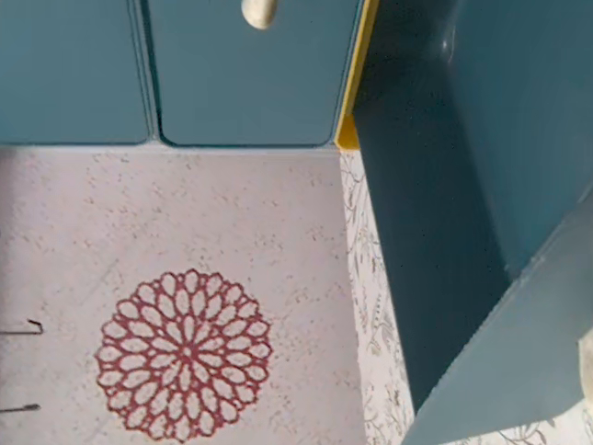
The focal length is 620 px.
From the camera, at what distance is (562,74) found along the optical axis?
22.0 centimetres

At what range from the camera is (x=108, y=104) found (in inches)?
10.53

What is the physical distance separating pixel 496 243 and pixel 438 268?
0.033m

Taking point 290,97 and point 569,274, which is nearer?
point 569,274

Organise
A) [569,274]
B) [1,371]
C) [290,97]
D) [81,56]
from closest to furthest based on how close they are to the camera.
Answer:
[569,274] → [81,56] → [290,97] → [1,371]

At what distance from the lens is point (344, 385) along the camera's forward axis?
2.354 ft

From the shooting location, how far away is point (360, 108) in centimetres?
30.6

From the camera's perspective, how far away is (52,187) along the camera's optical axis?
2.492 ft

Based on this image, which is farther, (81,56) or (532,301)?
(81,56)

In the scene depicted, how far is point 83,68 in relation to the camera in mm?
251

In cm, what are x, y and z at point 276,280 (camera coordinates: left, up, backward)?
(1.5, -6.4, -75.2)

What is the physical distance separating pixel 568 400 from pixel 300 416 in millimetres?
517

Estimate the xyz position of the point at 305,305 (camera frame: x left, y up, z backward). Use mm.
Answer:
(-18, -91, -745)

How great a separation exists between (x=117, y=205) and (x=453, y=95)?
52.5cm

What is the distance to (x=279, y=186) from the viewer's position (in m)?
0.790

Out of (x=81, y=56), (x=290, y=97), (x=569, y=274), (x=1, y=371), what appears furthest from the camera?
(x=1, y=371)

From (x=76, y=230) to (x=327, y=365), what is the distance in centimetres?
30.0

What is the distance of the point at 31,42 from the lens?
0.240 metres

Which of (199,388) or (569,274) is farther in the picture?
(199,388)

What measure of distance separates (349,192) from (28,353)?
348mm

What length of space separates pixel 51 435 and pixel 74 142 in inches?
18.64

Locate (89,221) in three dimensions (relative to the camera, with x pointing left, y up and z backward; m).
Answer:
(0.209, 0.001, -0.753)

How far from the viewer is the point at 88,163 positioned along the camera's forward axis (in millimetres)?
774
